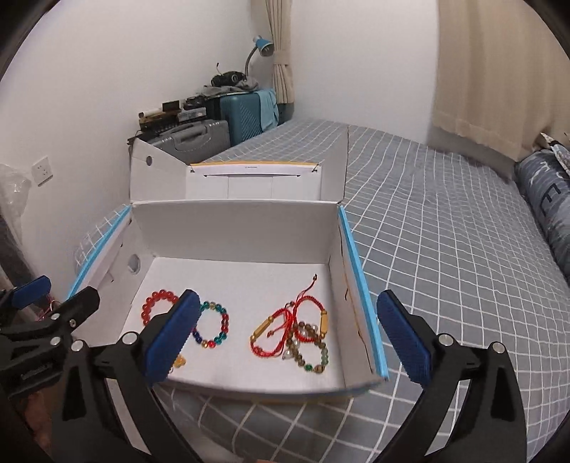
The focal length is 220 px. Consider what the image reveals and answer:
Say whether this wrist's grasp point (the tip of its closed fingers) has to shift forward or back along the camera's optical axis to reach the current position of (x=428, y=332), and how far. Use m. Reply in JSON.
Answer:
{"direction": "back", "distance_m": 0.061}

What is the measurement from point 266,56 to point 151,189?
1161mm

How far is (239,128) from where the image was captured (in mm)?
991

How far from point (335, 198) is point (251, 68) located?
4.397ft

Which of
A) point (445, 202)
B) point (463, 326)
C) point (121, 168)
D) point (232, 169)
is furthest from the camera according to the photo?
point (121, 168)

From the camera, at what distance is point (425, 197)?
618 millimetres

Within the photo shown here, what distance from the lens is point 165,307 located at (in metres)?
0.282

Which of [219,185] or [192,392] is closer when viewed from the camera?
[192,392]

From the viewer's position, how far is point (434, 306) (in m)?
0.289

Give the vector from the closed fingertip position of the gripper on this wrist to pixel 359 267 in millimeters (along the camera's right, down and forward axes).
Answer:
(67, -1, 80)

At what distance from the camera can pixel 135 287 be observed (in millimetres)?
292

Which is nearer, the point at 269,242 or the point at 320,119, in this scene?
the point at 269,242

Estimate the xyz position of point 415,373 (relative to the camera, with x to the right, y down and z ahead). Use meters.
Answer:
(0.047, 0.054, 0.061)

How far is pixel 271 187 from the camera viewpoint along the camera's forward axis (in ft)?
1.705

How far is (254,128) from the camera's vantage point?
3.542 ft

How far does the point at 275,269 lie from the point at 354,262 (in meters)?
0.167

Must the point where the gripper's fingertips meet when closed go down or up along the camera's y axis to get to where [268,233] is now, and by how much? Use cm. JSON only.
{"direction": "up", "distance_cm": 3.5}

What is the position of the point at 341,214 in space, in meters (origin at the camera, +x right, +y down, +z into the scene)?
(0.066, -0.022, 0.282)

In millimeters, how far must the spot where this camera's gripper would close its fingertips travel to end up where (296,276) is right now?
219

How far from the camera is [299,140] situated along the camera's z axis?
98.7cm

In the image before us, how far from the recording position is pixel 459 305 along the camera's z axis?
11.19 inches

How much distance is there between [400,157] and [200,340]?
1007 millimetres

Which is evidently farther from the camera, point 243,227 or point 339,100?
point 339,100

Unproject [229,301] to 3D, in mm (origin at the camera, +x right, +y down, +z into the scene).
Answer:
(-90, 103, 303)

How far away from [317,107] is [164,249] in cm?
121.6

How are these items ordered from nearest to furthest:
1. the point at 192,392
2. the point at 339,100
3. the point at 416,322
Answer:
the point at 416,322, the point at 192,392, the point at 339,100

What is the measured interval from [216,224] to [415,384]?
1.186 ft
